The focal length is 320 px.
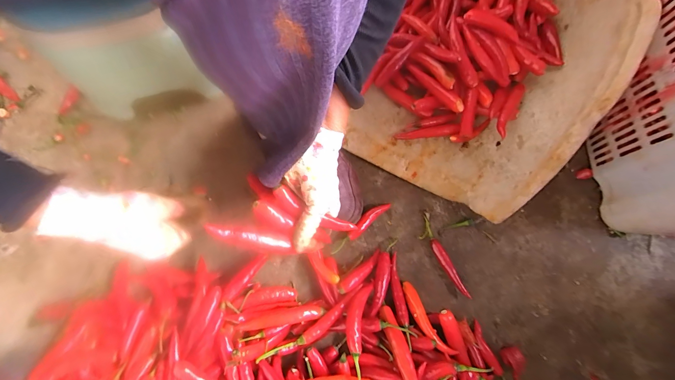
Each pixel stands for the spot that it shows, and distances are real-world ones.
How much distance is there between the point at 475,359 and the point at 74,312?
545 millimetres

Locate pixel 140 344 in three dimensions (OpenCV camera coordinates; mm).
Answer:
(-251, 196, 402)

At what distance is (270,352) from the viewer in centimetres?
40.3

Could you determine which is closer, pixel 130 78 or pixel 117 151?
pixel 130 78

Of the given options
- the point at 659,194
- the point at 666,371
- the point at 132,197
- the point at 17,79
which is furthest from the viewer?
the point at 17,79

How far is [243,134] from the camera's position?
497 millimetres

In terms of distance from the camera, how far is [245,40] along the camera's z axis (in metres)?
0.155

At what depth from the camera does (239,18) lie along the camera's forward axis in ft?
0.465

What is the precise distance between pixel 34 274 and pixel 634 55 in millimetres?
825

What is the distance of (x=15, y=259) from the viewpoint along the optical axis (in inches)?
17.98

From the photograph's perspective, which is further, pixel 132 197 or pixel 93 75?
pixel 93 75

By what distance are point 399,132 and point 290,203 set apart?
24.6 centimetres

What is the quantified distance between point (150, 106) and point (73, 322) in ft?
1.059

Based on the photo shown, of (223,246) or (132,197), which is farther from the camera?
(223,246)

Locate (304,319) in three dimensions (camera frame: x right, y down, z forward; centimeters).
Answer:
(-4.3, 17.1, 41.9)

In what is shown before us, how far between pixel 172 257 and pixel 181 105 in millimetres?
238

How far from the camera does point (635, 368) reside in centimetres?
43.2

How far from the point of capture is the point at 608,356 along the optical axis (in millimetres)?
436

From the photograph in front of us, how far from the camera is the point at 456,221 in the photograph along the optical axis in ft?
1.602

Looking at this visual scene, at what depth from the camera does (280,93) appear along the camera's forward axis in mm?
245

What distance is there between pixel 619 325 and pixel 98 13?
0.771 m

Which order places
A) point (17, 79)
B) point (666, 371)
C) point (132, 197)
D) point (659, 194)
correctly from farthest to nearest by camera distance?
1. point (17, 79)
2. point (666, 371)
3. point (659, 194)
4. point (132, 197)

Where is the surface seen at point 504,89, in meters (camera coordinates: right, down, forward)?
(0.252, -0.152, 0.477)
